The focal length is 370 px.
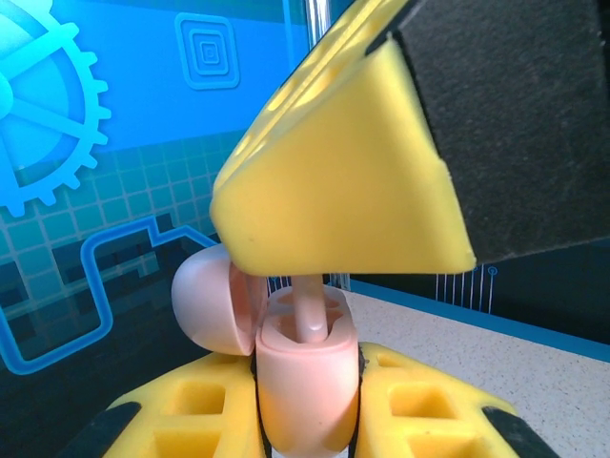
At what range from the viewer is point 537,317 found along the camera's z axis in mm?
694

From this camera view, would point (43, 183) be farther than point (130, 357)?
No

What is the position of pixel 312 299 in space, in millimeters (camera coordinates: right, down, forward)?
(1, 13, 70)

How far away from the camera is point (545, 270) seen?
2.172 ft

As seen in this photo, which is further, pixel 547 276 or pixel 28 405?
pixel 547 276

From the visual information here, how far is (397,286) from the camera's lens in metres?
0.884

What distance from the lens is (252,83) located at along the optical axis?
0.699 m

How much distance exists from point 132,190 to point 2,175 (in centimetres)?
15.6

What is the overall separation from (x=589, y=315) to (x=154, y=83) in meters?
0.816

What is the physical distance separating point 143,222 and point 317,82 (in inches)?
22.60

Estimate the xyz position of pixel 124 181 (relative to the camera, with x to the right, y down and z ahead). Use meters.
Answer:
(-0.267, -0.069, 0.547)

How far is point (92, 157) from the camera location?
510 millimetres

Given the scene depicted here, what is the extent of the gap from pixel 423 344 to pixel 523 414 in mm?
191

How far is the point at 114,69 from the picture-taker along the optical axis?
1.696 feet

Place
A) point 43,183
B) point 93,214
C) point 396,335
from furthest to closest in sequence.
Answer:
point 396,335
point 93,214
point 43,183

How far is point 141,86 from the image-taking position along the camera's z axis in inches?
21.57

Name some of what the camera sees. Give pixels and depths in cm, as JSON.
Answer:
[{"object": "pink charging case", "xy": [305, 377], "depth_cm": 6.3}]

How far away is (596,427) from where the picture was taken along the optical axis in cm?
47.8
